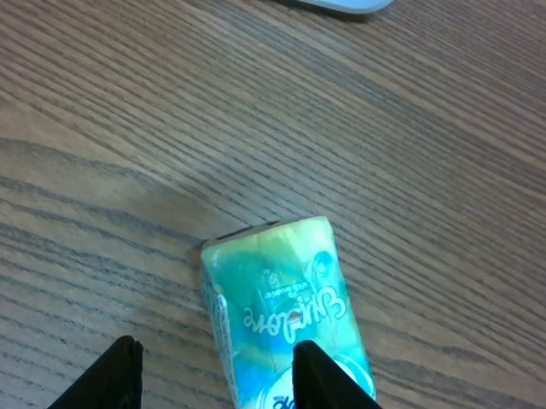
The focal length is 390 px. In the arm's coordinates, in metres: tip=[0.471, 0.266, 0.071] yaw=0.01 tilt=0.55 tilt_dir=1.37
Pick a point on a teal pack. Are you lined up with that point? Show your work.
Teal pack: pixel (274, 285)
Going straight down, the gripper lands at: (207, 319)
Error right in the picture ≈ 0.022 m
Error up in the picture ≈ 0.015 m
Picture right, in the arm's axes = (cos(yaw), sin(yaw)) = (cos(0.01), sin(0.01)) = (1.000, 0.010)
Picture up, in the arm's axes = (-sin(yaw), cos(yaw)) = (-0.010, 1.000)
Move = error right × picture right + error up × picture up = 0.022 × (1.000, 0.010) + 0.015 × (-0.010, 1.000) = (0.022, 0.015) m
New position = tip + move = (0.471, 0.266) + (0.022, 0.015) = (0.493, 0.281) m
Distance to move = √(0.022² + 0.015²) = 0.027 m
Lined up (within 0.02 m)? 0.027 ≥ 0.02, so no
